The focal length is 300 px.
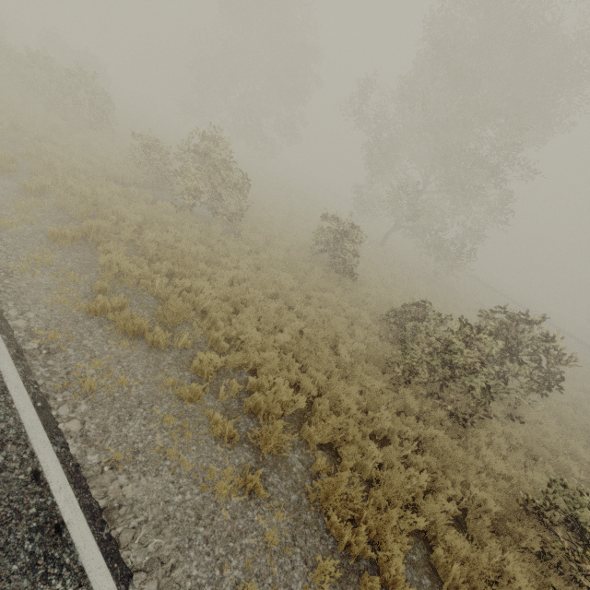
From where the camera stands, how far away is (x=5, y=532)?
2.99m

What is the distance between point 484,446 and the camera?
7.88 m

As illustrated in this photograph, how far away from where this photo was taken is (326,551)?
4316 mm

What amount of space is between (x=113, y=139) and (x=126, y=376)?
17301 mm

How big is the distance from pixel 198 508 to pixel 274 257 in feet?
32.1

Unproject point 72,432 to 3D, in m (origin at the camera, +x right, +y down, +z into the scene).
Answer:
(-3.10, 1.92, 4.11)

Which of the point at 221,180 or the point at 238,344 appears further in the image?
the point at 221,180

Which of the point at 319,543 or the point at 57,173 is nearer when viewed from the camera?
the point at 319,543

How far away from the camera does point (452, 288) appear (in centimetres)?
2536

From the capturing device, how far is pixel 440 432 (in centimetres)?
727

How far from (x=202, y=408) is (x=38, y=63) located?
22.5m

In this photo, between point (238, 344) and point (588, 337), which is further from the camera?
point (588, 337)

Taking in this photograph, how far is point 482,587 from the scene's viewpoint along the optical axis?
15.3 feet

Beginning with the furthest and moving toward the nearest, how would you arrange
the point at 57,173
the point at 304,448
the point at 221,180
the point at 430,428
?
1. the point at 221,180
2. the point at 57,173
3. the point at 430,428
4. the point at 304,448

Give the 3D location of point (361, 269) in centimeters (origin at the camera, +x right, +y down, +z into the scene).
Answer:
(380, -144, 1678)

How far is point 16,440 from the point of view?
12.0 feet

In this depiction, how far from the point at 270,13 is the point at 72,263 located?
30.6m

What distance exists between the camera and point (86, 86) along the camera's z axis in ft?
51.6

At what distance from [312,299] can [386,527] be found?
752cm

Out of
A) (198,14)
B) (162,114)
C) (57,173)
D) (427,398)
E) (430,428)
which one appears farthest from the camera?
(198,14)
